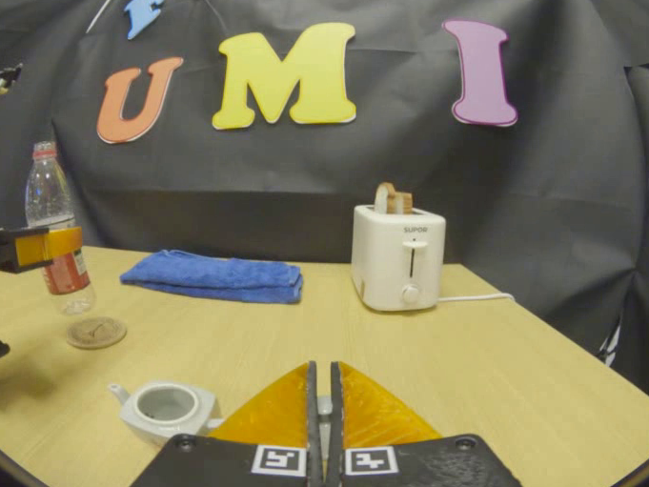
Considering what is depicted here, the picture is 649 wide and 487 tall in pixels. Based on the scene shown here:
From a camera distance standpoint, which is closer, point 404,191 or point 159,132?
point 404,191

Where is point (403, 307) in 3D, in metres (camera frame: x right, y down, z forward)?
(0.125, 0.112, 0.472)

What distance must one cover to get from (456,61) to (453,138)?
21.4cm

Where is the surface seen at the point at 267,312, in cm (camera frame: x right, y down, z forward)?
(-8.8, 11.9, 46.8)

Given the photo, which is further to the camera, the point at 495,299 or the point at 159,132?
the point at 159,132

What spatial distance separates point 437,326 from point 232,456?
0.409 meters

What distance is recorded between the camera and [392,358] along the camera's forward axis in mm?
337

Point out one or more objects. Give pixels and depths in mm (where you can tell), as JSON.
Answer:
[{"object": "pale teapot", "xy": [164, 405]}, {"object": "white toaster", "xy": [396, 257], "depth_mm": 455}, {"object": "folded blue cloth", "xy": [213, 275], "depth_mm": 542}, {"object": "bottle", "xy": [50, 186]}, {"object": "wooden table", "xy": [478, 376], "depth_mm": 283}, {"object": "coaster", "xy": [95, 332], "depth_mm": 325}]

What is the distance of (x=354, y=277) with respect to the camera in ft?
1.993

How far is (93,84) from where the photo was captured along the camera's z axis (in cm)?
78.5

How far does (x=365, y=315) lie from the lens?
466mm

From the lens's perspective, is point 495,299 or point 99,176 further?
point 99,176

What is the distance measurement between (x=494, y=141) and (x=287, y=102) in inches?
19.21

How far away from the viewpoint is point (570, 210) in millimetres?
558

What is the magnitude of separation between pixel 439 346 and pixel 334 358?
0.138 meters

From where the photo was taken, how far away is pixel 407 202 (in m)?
0.532

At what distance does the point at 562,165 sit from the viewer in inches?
21.36

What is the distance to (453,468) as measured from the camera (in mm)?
56
